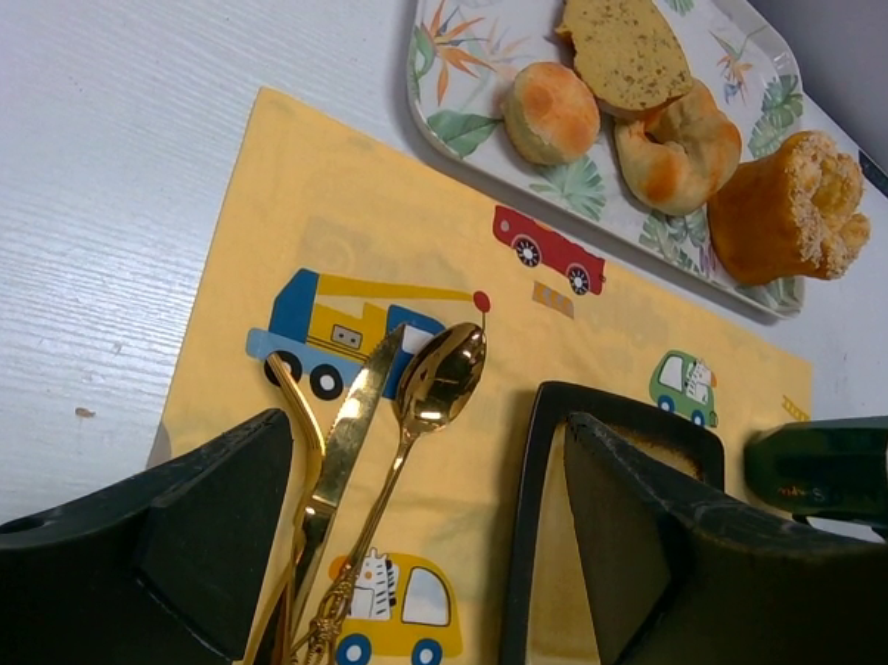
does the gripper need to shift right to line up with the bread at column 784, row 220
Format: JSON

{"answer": true}

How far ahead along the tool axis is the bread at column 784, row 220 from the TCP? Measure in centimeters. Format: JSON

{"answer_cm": 28.4}

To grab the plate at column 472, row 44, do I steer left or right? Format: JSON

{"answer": "right"}

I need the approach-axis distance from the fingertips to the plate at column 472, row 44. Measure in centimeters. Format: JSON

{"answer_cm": 31.5}

